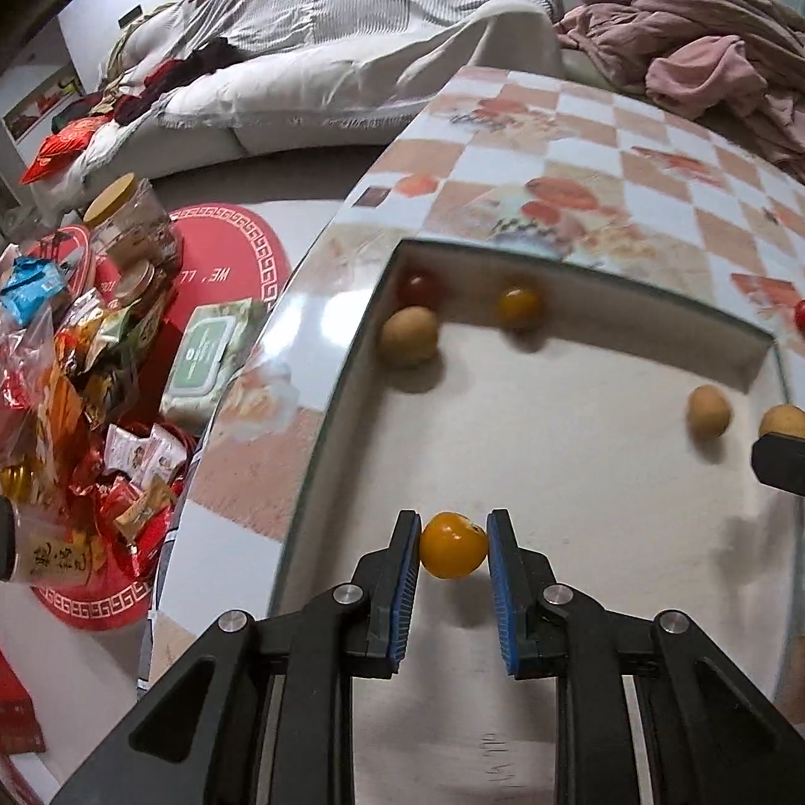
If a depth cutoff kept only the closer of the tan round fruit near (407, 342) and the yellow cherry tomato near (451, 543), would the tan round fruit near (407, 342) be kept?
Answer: No.
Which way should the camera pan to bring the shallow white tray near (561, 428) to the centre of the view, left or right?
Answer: Right.
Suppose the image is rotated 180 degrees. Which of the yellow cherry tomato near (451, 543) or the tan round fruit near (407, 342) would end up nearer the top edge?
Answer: The yellow cherry tomato.
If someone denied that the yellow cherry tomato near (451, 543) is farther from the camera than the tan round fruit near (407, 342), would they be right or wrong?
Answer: Right.
